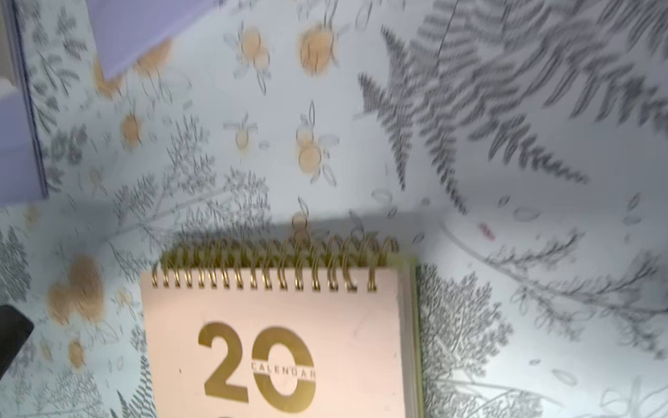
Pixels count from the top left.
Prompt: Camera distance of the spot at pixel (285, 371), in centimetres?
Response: approx. 16.2 centimetres

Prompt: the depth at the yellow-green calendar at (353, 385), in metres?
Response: approx. 0.145 metres

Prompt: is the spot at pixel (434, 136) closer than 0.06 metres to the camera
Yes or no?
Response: no

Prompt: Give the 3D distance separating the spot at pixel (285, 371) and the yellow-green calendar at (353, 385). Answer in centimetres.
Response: approx. 3.3 centimetres

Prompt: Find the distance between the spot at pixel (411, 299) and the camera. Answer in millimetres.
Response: approx. 148 millimetres

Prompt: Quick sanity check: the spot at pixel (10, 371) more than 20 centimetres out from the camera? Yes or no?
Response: yes

